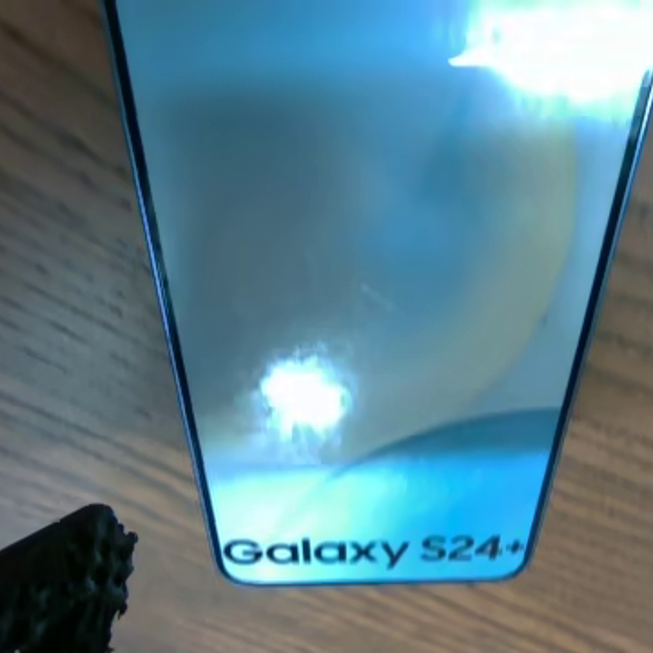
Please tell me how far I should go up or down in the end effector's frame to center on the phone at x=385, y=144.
up: 5.9 centimetres
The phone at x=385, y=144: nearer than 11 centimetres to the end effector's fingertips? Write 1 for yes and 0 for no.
1
